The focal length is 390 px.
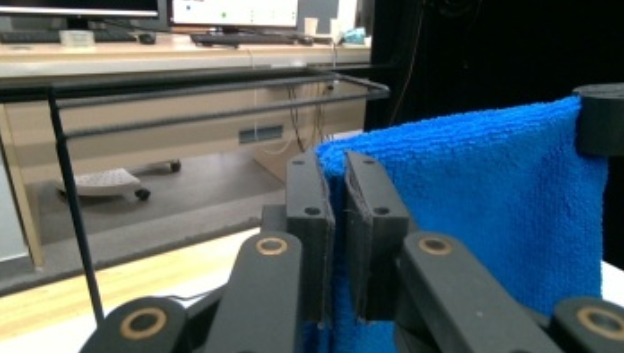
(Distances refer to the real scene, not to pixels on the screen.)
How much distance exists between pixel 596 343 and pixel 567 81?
56.44 inches

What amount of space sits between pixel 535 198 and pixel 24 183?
57.49 inches

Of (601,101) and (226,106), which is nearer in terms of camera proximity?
(601,101)

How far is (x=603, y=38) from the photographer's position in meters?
1.133

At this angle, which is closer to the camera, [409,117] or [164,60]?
[164,60]

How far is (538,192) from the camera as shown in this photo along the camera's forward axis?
170mm

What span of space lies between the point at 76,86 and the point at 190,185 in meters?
1.099

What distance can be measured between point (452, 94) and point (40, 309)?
152.7 cm

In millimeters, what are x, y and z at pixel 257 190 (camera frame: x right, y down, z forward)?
(-282, 72, 1982)

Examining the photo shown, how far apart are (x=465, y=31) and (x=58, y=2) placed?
5.004 ft

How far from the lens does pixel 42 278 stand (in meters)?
1.267

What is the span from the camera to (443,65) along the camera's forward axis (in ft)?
5.057

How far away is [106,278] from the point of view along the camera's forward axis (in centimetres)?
47.8

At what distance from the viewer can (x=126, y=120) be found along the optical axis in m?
1.330

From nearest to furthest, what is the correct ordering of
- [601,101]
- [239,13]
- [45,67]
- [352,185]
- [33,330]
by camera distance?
[352,185], [601,101], [33,330], [45,67], [239,13]

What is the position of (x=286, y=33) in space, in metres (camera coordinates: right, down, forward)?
(-0.127, -0.691, 1.845)

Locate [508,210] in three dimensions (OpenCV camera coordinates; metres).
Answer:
(0.083, 0.014, 0.169)

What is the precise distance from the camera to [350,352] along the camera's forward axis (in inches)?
3.89

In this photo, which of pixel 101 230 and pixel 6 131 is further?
pixel 101 230

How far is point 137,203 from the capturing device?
5.776ft

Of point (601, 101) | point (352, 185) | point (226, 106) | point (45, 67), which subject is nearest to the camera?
point (352, 185)

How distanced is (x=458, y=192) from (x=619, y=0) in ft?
4.277

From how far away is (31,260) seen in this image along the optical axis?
4.223 ft
